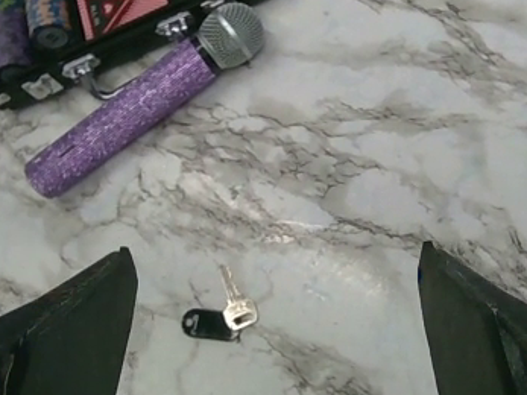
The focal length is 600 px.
Tell me the distance from the camera to the glittery purple tube seen at 183,73.
Answer:
About 49.7 centimetres.
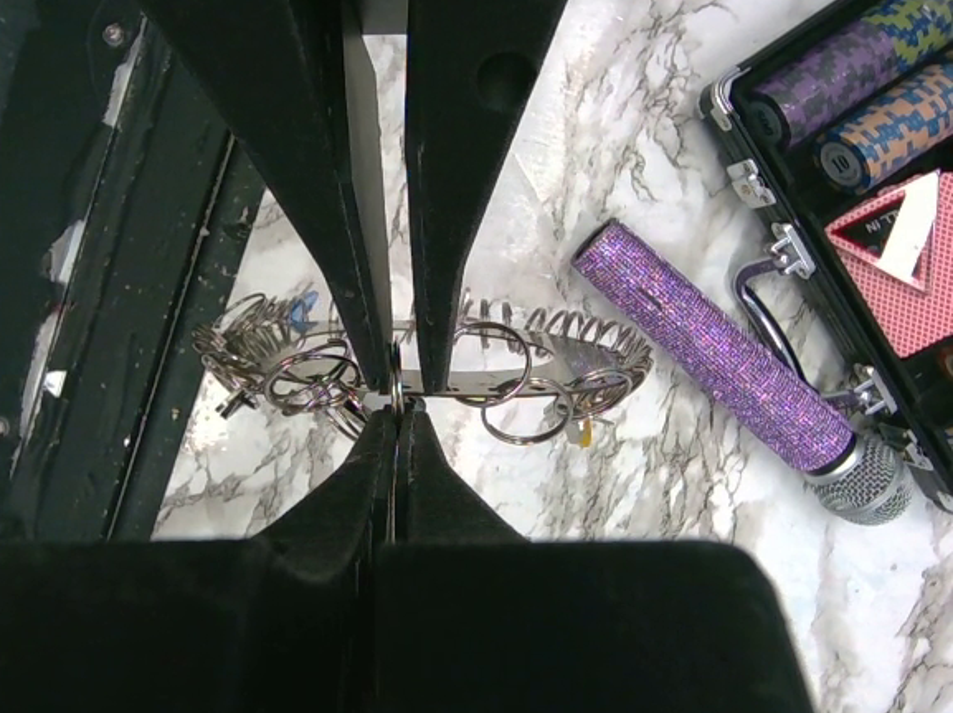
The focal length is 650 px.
Tell me the distance from the camera to the purple glittery tube seen at 739,372.
Answer:
About 35.8 centimetres.
